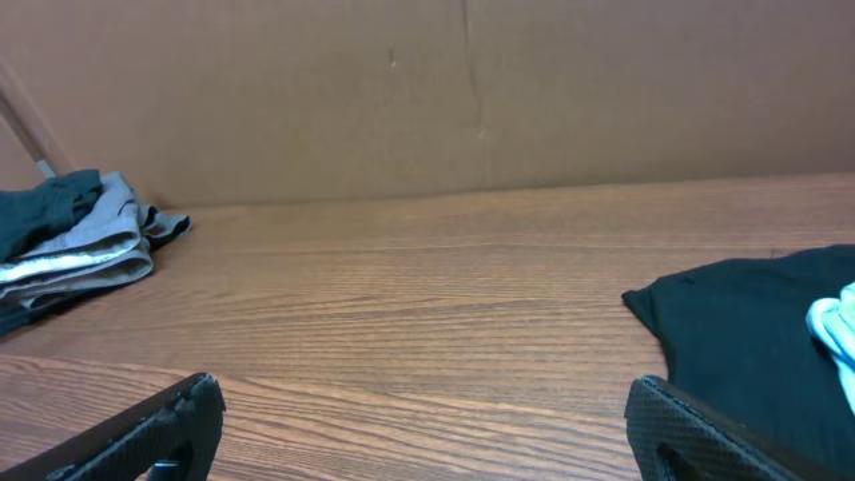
(1) What distance along the pointing axis separates the jaws from the black cloth near (723, 311)? [centimetres] Digits only.
Solution: 20.3
(2) How far do I need to slide sideways to line up with the black cloth near (723, 311)? [centimetres] Digits only. Positive means right.
Solution: +22.6
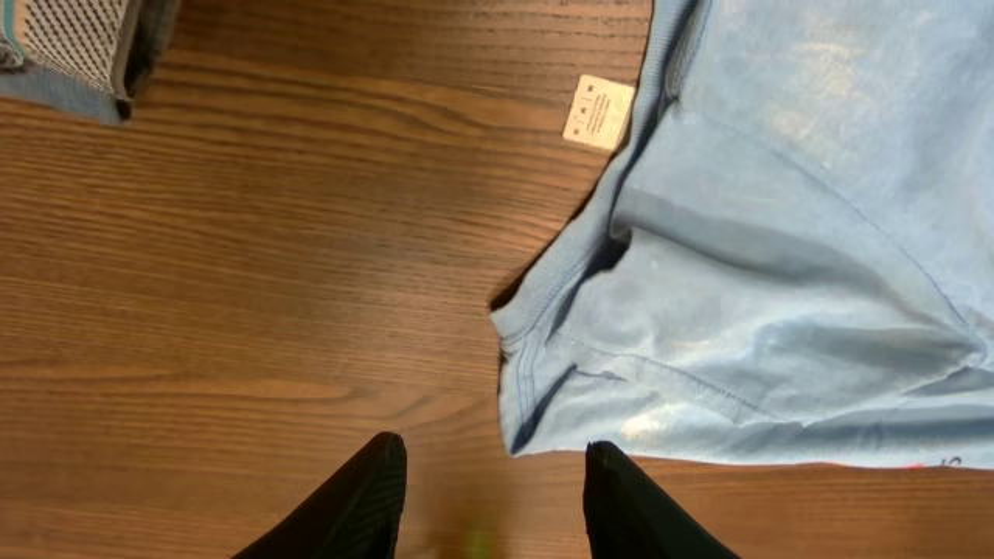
(3) What distance along the pointing axis separates the jaws from the blue fabric near (743, 323)? [centimetres] Digits only.
Solution: 15.2
(4) How far do I need to slide sideways to line up with the small white tag? [centimetres] Digits only. Use signs: + is right.
Solution: +4.1
